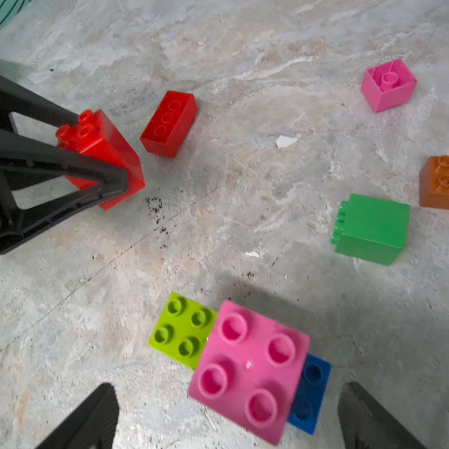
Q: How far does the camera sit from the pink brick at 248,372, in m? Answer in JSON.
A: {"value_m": 0.089}
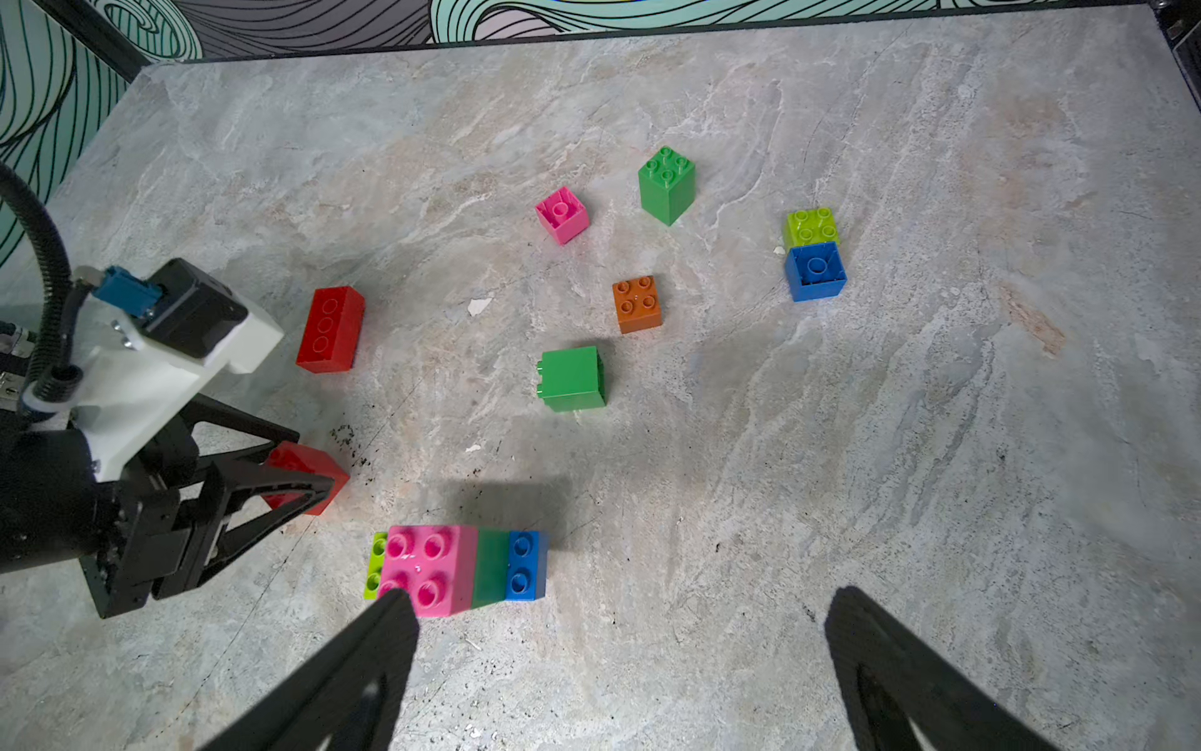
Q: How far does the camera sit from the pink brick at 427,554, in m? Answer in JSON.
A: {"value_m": 0.169}
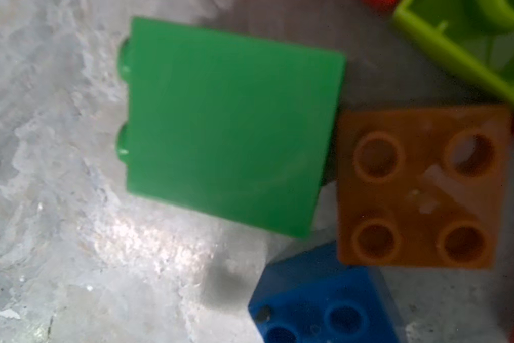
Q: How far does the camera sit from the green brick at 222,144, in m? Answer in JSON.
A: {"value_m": 0.064}
